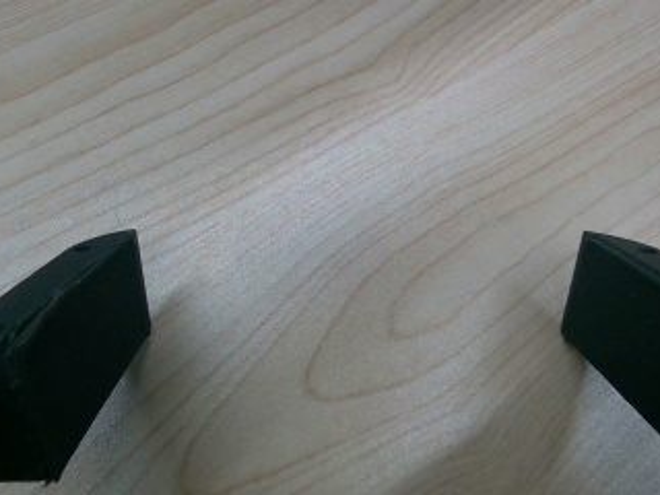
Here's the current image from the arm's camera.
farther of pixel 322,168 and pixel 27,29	Pixel 27,29.
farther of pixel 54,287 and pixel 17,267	Pixel 17,267.
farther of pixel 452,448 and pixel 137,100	Pixel 137,100.
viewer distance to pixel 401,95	0.149 m.
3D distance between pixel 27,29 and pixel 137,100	0.056 m.
